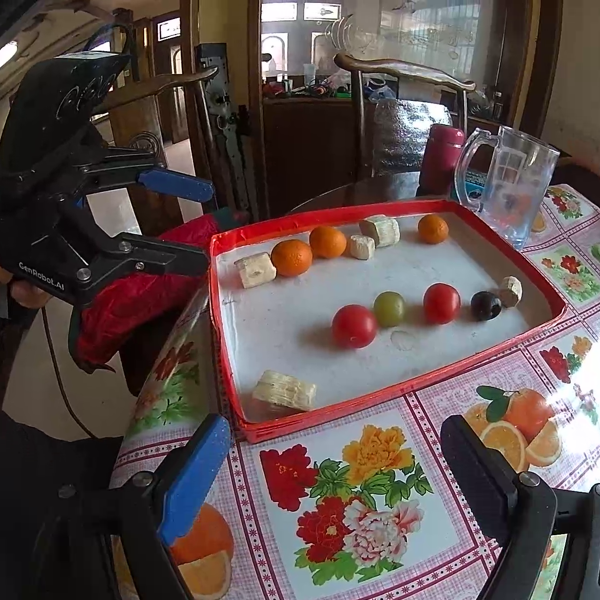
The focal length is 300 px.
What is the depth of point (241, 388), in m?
0.198
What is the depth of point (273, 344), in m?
0.222
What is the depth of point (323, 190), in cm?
120.9
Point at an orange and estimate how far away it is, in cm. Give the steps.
Position in the image: (291, 256)
Opposite edges: (274, 265), (310, 248)
Size in the image = √((310 − 274)² + (265 − 248)²) = 40 px
Actual size ≈ 3.4 cm
Distance = focal length × actual size ÷ size in the image = 300 × 3.4 ÷ 40 = 25.5 cm
